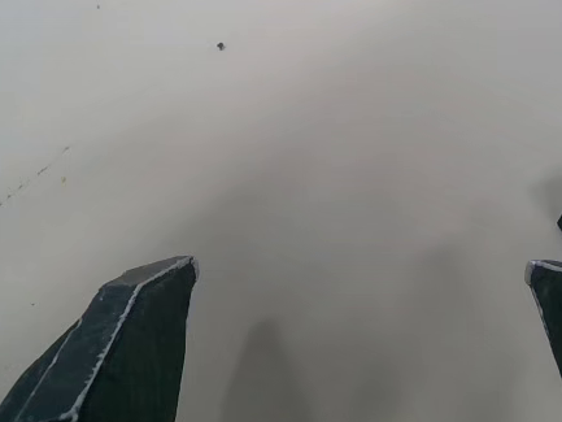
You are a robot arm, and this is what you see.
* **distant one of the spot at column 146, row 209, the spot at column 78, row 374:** The spot at column 146, row 209.
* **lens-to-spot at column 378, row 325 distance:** 12.0 centimeters.
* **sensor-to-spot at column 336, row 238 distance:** 13.9 centimeters.
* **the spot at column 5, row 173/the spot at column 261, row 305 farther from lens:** The spot at column 5, row 173.
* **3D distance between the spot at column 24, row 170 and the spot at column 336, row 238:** 10.0 centimeters.
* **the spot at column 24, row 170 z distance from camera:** 16.5 centimeters.
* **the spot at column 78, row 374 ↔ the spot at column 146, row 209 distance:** 9.1 centimeters.
